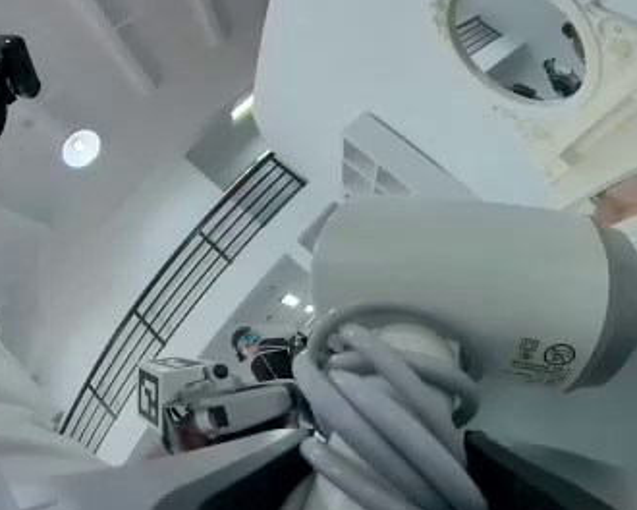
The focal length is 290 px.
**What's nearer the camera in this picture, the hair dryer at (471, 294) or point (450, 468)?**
point (450, 468)

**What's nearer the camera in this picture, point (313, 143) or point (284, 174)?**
point (313, 143)

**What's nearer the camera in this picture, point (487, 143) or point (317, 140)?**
point (487, 143)

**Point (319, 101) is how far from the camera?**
241 cm

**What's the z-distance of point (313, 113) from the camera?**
264 cm

